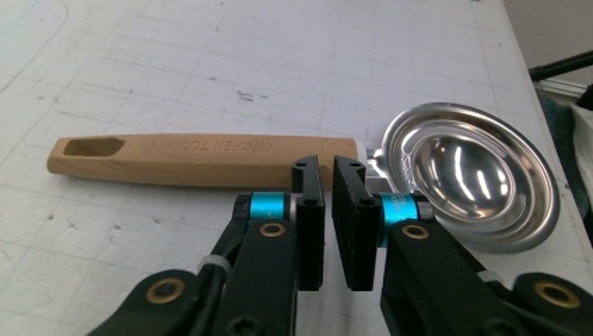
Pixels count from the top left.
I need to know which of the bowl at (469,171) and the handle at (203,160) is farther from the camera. the bowl
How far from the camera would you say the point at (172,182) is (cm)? 11.8 centimetres
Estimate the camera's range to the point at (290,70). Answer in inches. 6.7 inches
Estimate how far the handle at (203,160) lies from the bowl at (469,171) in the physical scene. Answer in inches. 4.7 inches
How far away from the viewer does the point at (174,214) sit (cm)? 11.7 centimetres
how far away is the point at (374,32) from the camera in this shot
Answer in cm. 19.8 centimetres
